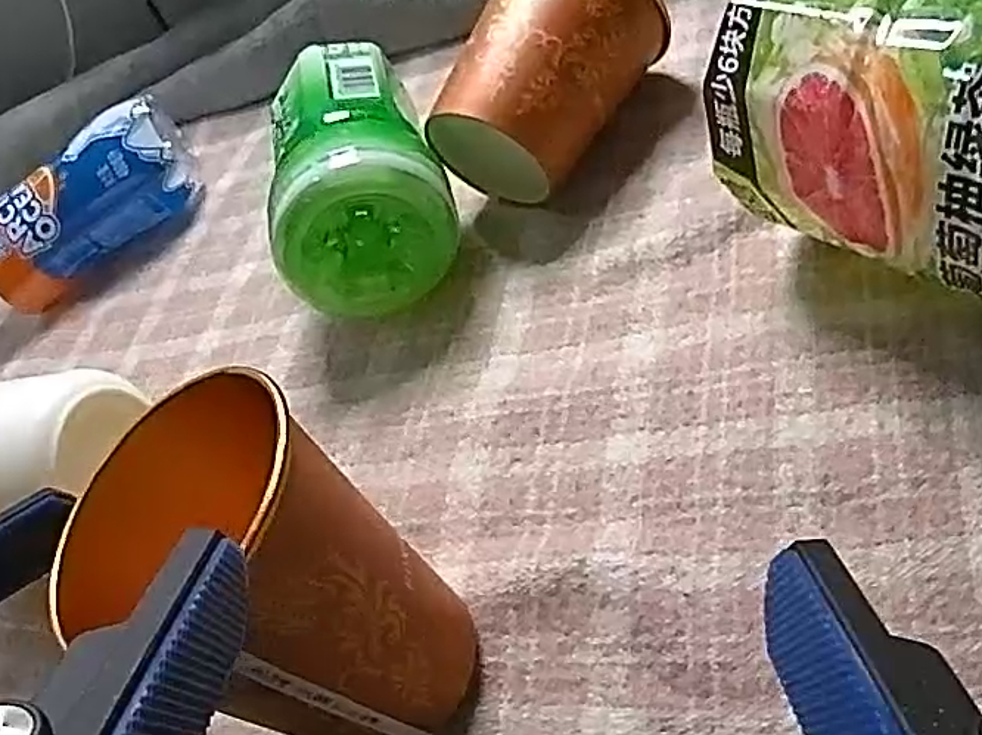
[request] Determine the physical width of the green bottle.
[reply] 58 mm.
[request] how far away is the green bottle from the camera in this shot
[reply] 293 mm.
